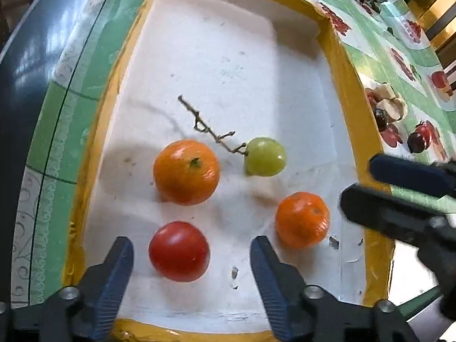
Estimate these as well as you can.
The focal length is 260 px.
Q1. Suppose someone rolled the red tomato at (x=179, y=249) directly at the green grape at (x=266, y=155). Would it head toward the right or left of the photo?
Options: left | right
A1. right

Q2. A hand sweeping in sideways from the left side of the frame would come level with which one first, the red tomato at (x=179, y=249) or the green grape at (x=266, y=155)?
Options: the green grape | the red tomato
A2. the red tomato

